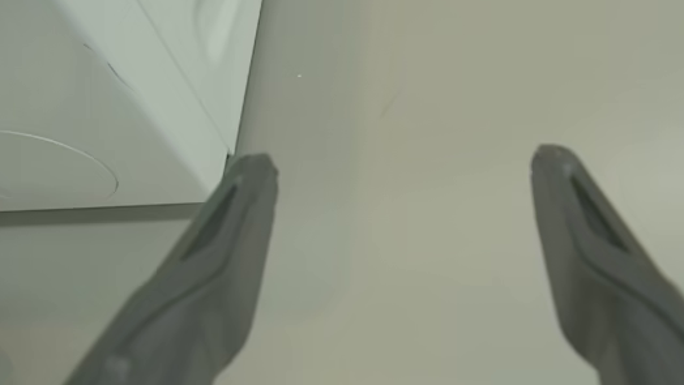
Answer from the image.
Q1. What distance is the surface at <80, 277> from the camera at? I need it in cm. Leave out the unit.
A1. 51.1

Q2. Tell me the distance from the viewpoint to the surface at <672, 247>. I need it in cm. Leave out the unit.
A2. 42.8

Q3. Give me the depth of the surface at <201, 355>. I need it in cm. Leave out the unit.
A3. 8.7

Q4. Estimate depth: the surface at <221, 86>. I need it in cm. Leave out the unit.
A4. 47.9

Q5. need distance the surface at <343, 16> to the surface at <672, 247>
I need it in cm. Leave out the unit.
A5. 33.3

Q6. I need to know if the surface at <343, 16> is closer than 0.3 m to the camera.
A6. No.

